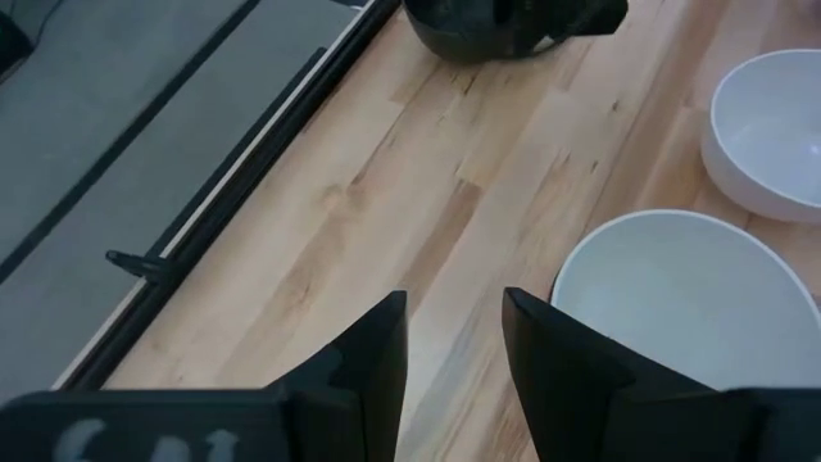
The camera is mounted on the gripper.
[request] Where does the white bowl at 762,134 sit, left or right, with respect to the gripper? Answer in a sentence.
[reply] Aligning the TCP with the white bowl at 762,134 requires a shift to the right.
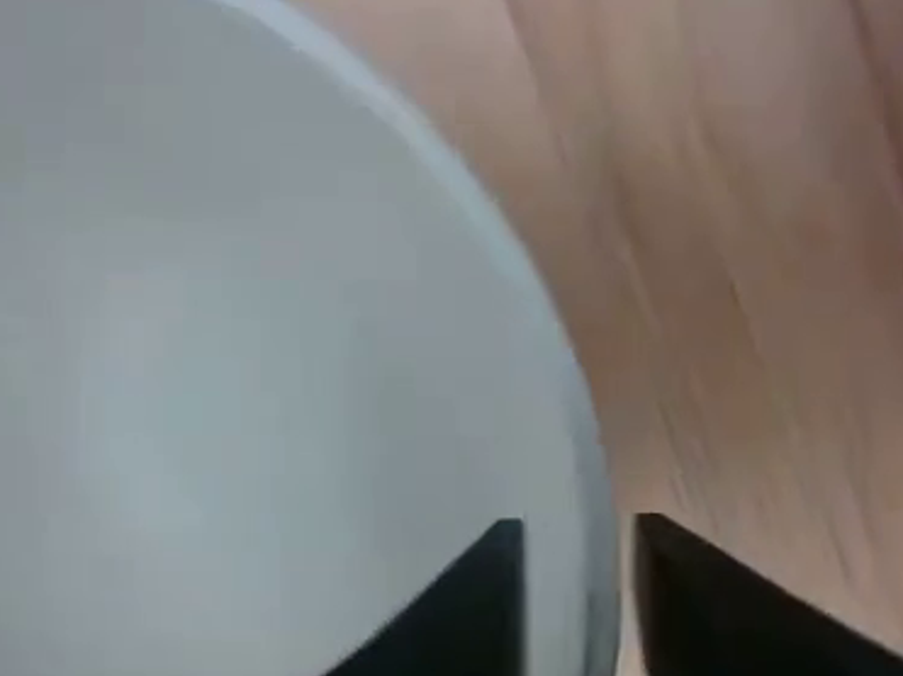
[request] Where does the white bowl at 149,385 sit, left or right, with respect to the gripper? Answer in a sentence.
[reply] Aligning the TCP with the white bowl at 149,385 requires a shift to the left.
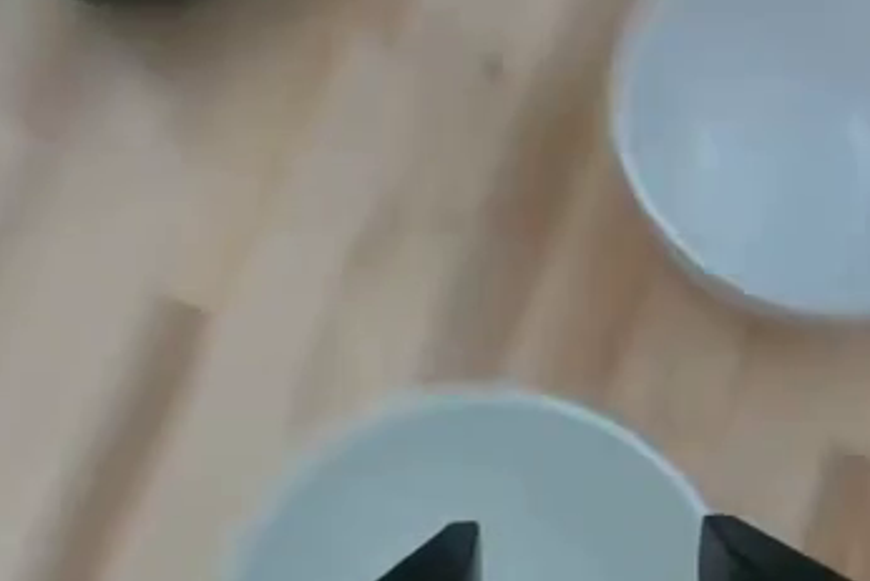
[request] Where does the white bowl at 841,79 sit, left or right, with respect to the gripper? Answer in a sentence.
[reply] Aligning the TCP with the white bowl at 841,79 requires a shift to the right.
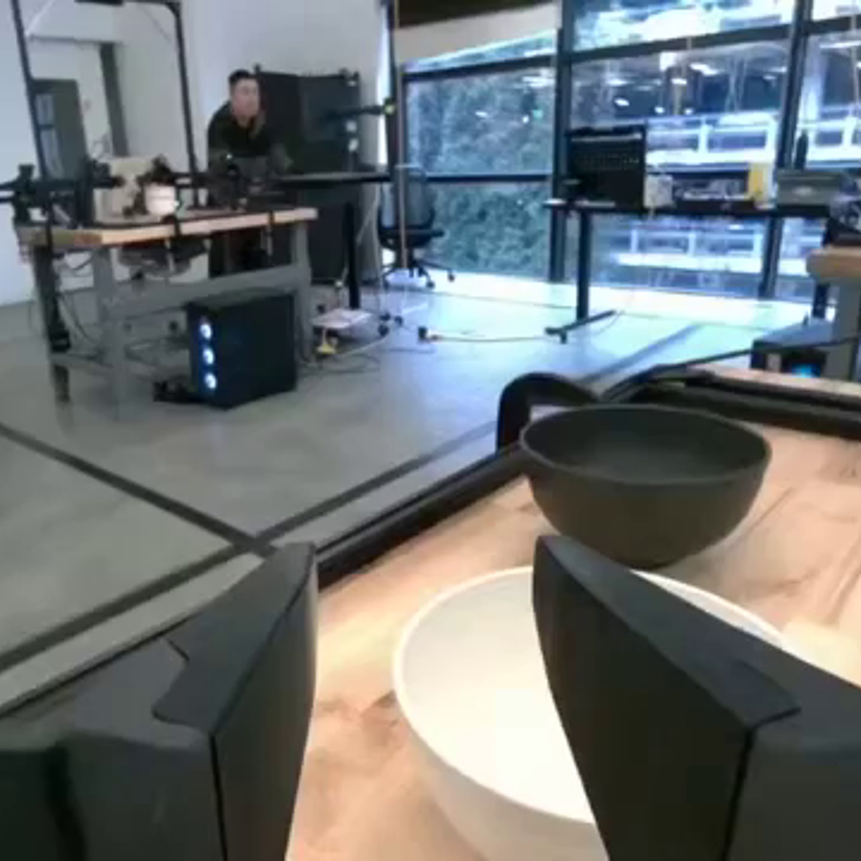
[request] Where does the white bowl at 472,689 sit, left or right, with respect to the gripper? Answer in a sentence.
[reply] Aligning the TCP with the white bowl at 472,689 requires a shift to the right.
